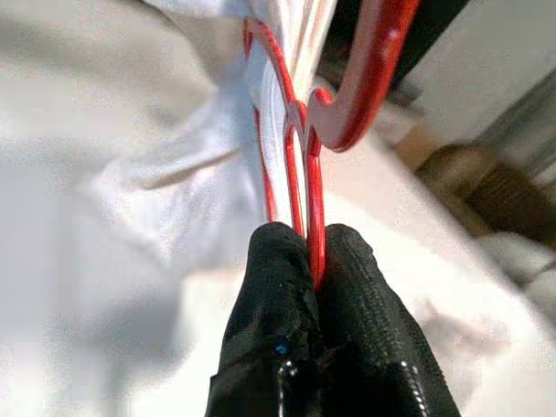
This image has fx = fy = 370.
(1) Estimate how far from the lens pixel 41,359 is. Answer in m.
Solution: 0.170 metres.
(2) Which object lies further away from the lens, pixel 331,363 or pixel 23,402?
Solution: Pixel 23,402.
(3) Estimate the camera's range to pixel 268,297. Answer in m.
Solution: 0.064 metres.
